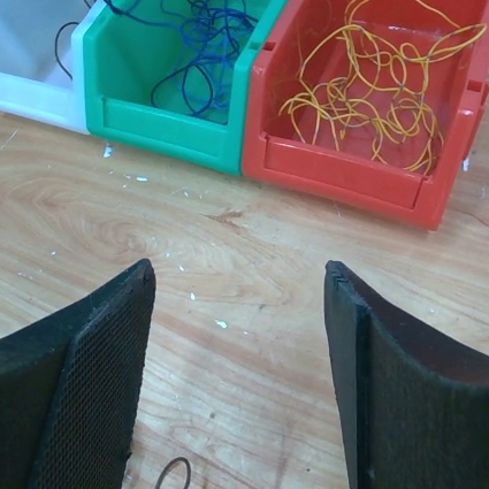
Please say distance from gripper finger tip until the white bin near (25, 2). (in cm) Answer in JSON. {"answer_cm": 36.0}
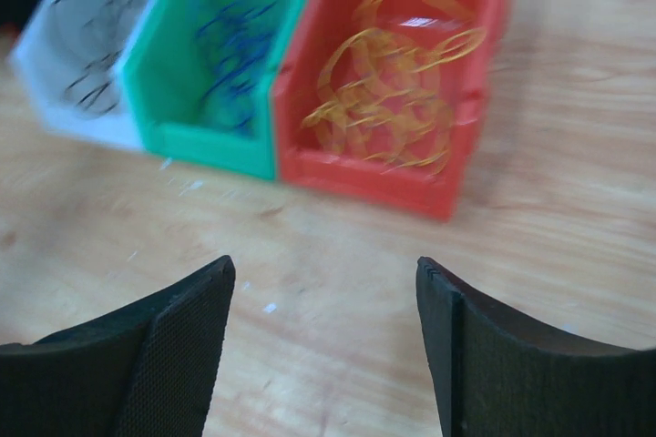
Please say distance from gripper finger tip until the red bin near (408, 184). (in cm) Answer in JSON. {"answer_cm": 10.9}
